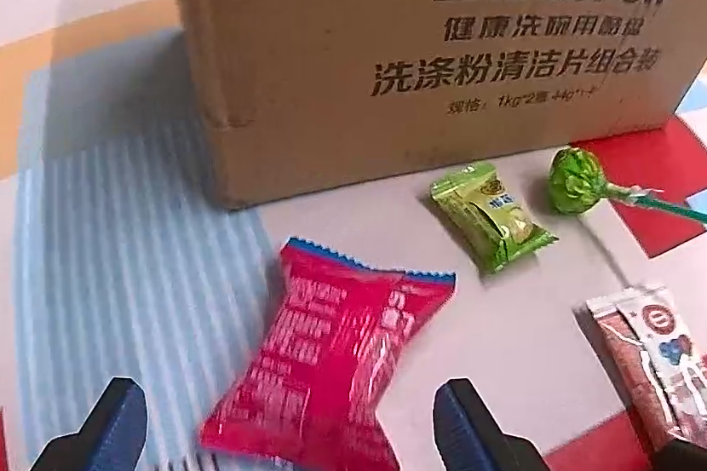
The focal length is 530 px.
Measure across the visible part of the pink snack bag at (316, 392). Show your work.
True size ≈ 6.3 cm
Edge pixels: (295, 465), (356, 262)
Size in the image = √((356 - 295)² + (465 - 262)²) = 212 px
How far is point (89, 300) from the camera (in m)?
0.178
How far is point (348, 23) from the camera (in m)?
0.135
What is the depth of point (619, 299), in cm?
16.5
